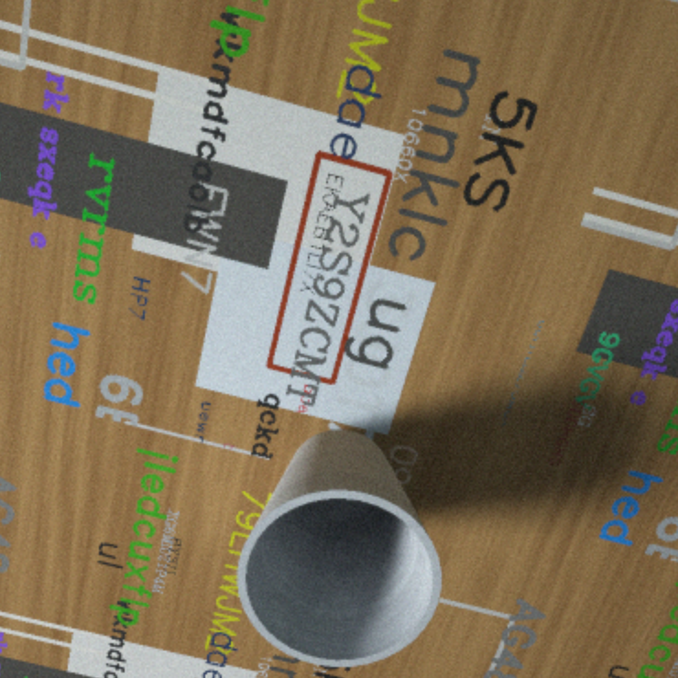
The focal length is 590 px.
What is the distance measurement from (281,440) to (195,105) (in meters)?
0.149

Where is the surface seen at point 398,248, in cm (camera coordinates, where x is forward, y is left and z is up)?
(26.1, -2.6, 3.9)

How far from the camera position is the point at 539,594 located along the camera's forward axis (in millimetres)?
293

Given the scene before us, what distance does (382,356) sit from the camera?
27.0 centimetres

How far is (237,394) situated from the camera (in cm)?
27.3

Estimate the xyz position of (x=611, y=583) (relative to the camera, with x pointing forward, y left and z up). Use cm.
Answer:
(29.2, -13.9, -12.5)

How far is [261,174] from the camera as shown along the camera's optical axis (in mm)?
255

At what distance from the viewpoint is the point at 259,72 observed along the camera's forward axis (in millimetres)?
248

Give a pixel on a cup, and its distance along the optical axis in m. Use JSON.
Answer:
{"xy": [339, 557], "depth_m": 0.254}

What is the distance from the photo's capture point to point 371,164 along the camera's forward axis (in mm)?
254

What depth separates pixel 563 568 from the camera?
290mm

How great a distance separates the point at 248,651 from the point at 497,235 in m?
0.247

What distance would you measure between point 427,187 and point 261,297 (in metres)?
0.085

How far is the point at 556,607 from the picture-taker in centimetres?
29.4
